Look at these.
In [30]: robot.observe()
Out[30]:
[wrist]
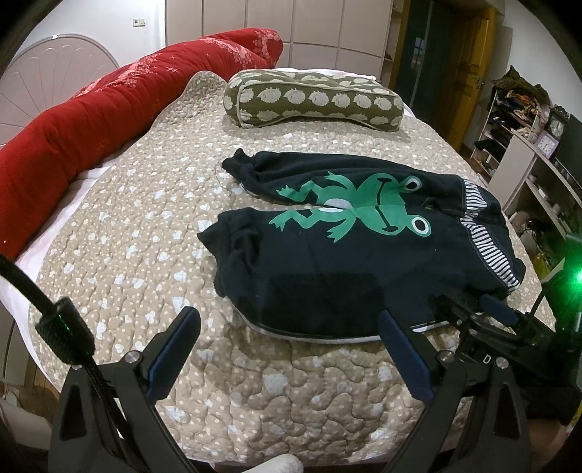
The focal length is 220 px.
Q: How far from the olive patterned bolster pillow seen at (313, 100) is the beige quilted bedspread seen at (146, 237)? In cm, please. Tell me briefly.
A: Roughly 39.2 cm in a straight line.
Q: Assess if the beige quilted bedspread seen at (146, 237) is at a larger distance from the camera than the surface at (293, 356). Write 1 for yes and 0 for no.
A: 1
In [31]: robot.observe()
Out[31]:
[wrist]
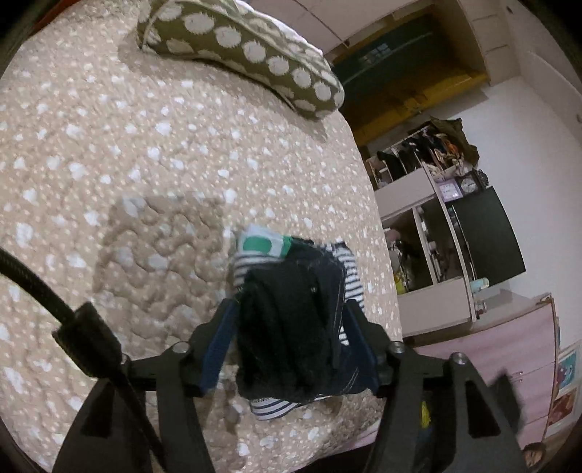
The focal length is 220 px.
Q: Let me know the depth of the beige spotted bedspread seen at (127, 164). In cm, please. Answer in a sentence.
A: I'd say 13.8 cm.
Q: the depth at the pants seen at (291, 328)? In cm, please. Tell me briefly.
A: 12.8 cm from the camera.
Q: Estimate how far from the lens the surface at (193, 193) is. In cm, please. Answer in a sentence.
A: The surface at (193, 193) sits about 17.7 cm away.
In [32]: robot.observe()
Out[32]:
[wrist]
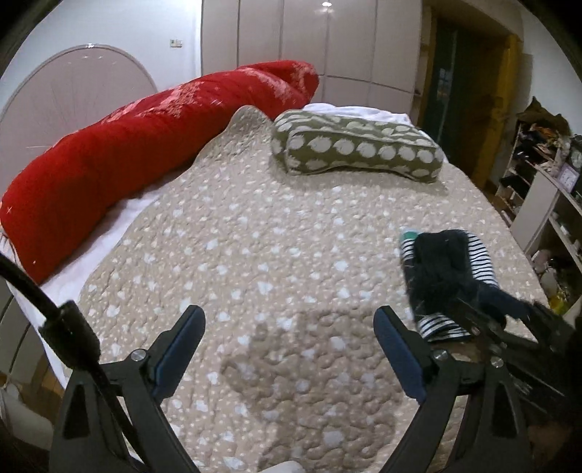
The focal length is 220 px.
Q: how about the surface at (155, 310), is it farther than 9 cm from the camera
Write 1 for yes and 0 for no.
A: 1
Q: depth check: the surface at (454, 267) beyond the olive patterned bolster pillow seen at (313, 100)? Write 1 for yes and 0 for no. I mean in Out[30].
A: 0
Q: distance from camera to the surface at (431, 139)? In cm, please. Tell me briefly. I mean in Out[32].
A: Depth: 43.7 cm.
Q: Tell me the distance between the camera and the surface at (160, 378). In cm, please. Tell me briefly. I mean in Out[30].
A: Roughly 6.3 cm from the viewpoint.
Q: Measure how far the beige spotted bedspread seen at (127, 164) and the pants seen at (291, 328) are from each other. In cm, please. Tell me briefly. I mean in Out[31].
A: About 17.5 cm.
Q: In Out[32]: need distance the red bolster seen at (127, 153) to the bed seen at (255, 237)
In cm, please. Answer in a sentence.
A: My estimate is 30.6 cm.
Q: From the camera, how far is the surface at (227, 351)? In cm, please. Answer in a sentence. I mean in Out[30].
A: That's 15.6 cm.
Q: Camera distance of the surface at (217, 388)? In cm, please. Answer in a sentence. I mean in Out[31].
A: It's roughly 13.4 cm from the lens.
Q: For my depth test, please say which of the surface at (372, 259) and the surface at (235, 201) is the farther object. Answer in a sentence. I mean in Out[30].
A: The surface at (235, 201) is further.
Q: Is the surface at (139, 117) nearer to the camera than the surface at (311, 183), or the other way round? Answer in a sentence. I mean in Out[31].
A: The closer one is the surface at (139, 117).
